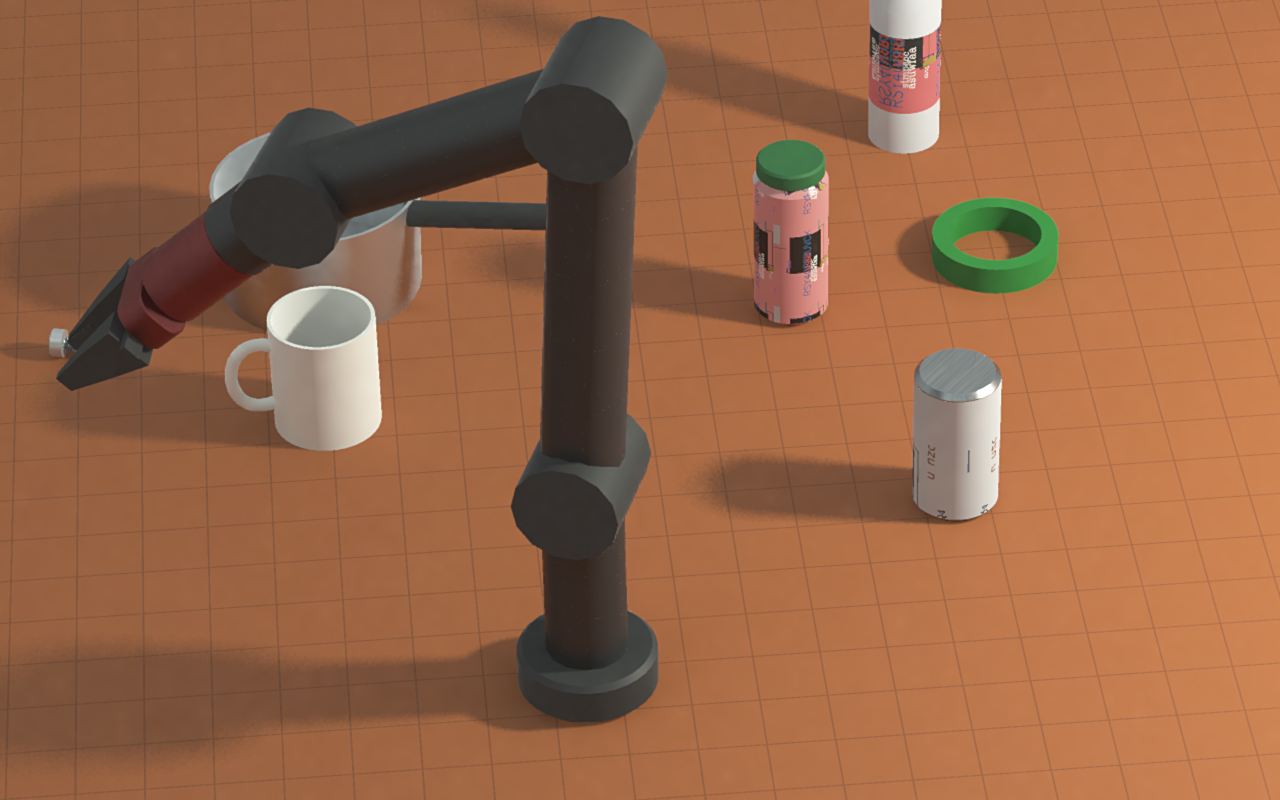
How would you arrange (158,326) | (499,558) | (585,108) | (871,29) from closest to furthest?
1. (585,108)
2. (158,326)
3. (499,558)
4. (871,29)

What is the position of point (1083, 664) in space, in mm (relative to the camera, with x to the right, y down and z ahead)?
(327, 195, 3658)

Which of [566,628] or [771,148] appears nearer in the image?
[566,628]

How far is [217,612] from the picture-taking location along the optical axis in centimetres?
372.6

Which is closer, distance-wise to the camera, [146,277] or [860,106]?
[146,277]

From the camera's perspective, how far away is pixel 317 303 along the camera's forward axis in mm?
3898

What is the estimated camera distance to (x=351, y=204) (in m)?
3.439

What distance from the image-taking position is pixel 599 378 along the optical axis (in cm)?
345.1

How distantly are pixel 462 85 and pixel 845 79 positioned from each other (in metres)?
0.332

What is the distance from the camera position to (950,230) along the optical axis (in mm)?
4073

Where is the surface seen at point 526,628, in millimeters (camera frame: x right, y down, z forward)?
(-84, 168, 3651)

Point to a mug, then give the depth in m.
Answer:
(318, 368), 3.836 m

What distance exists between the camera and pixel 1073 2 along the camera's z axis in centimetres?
438.4

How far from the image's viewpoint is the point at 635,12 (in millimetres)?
4385

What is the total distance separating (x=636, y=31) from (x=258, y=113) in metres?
0.978

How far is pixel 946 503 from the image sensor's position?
378.2 cm

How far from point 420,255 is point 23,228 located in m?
0.347

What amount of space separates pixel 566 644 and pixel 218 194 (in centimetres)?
62.8
